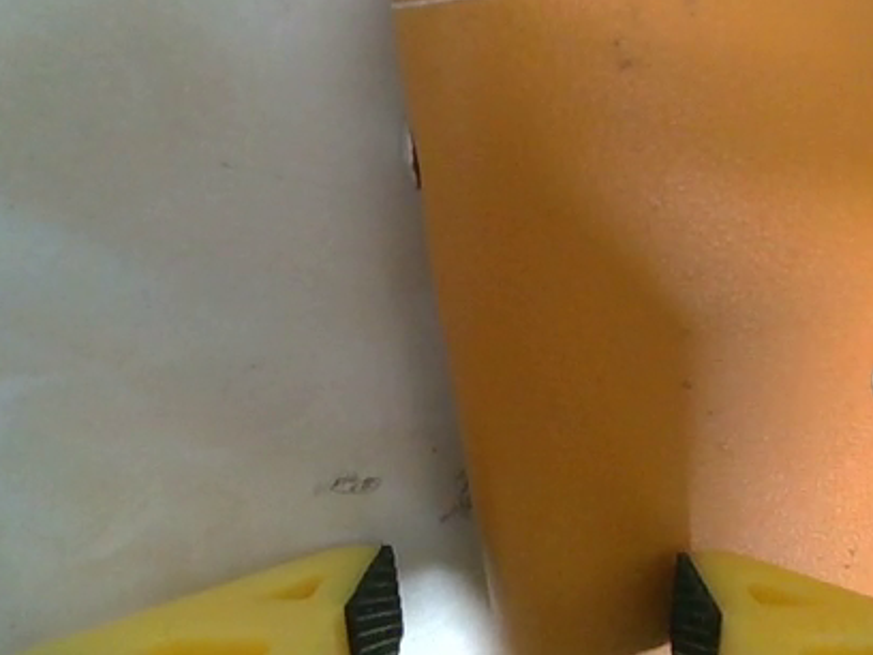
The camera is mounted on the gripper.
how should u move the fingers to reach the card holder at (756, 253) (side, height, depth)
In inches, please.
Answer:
0.9 inches to the right, 1.5 inches up, 0.3 inches forward.
